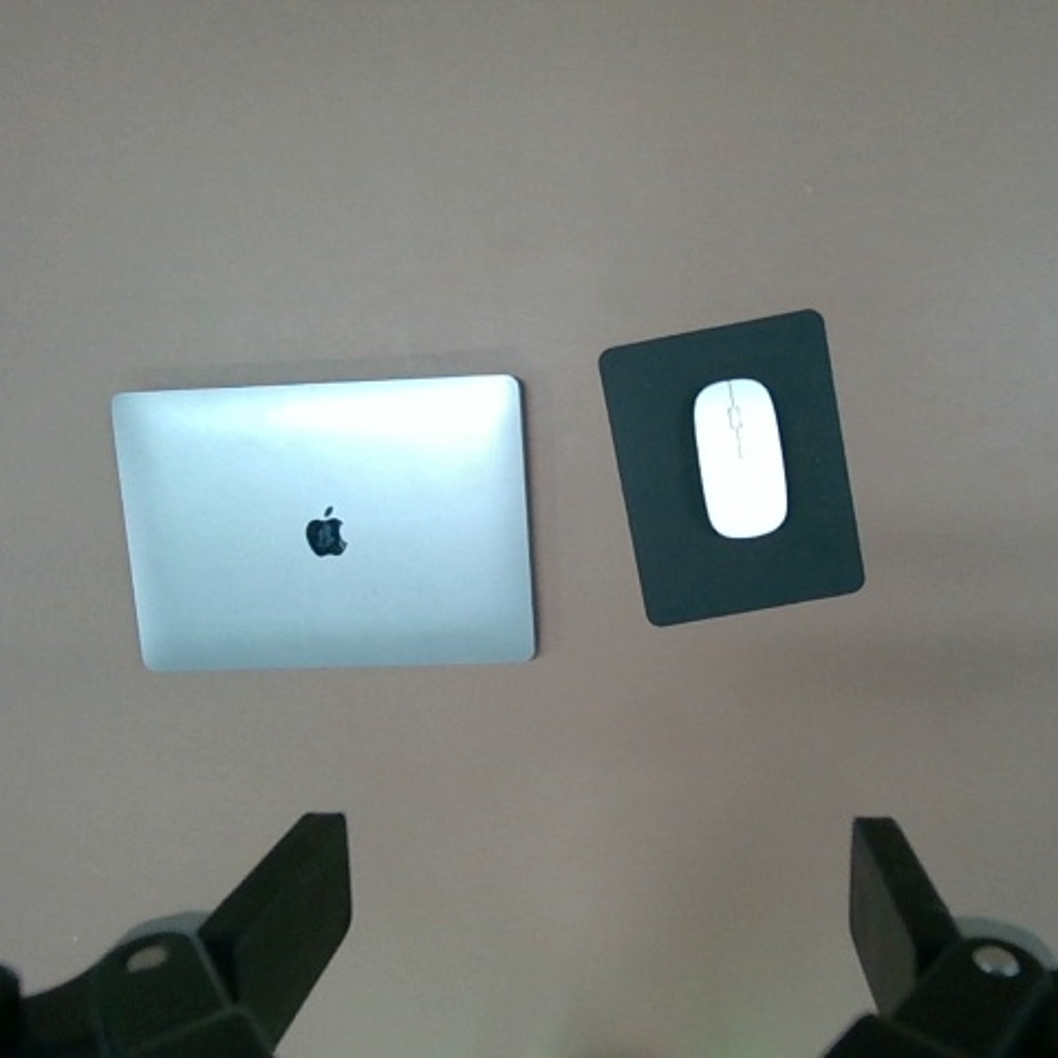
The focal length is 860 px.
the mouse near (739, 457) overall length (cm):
11.2
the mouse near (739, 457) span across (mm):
57
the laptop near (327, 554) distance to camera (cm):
63.2
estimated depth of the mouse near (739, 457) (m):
0.598
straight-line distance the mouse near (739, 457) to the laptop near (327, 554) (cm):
31.1
